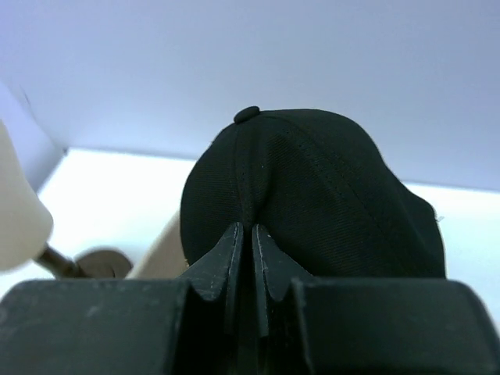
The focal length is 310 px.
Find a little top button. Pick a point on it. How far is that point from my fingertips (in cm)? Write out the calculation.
Where the fingertips would meet: at (242, 225), depth: about 14.9 cm
Little top button: at (248, 112), depth: about 16.0 cm
Ahead = object depth - fingertip depth = 16.0 - 14.9 = 1.1 cm
Right of the fingertips: about 0.3 cm
Down from the fingertips: about -5.7 cm
Straight-line distance = sqrt(ahead^2 + right^2 + down^2) = sqrt(1.1^2 + 0.3^2 + (-5.7)^2) = 5.8 cm
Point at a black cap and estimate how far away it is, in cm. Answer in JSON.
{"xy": [302, 173], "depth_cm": 14.2}
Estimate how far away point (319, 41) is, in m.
0.43
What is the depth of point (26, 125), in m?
0.73
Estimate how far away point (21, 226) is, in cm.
34.7
